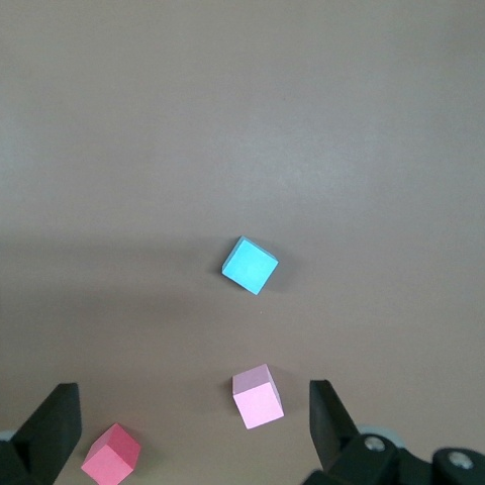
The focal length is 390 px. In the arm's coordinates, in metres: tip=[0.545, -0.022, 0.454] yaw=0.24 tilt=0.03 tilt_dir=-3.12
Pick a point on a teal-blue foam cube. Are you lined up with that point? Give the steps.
Teal-blue foam cube: at (250, 265)
Spot straight below the gripper: (221, 250)
Error right in the image ≈ 0.042 m
Error up in the image ≈ -0.014 m
Image right, in the arm's axes = (cos(yaw), sin(yaw)) = (cos(0.24), sin(0.24)) = (0.971, 0.238)
Image up, in the arm's axes = (-sin(yaw), cos(yaw)) = (-0.238, 0.971)
Move = error right · image right + error up · image up = 0.042 · (0.971, 0.238) + (-0.014) · (-0.238, 0.971) = (0.044, -0.004) m
Target = tip + move = (0.545, -0.022) + (0.044, -0.004) = (0.589, -0.026) m
Length of the move = √(0.044² + (-0.004)²) = 0.044 m
Lined up (within 0.02 m)? 0.044 ≥ 0.02, so no
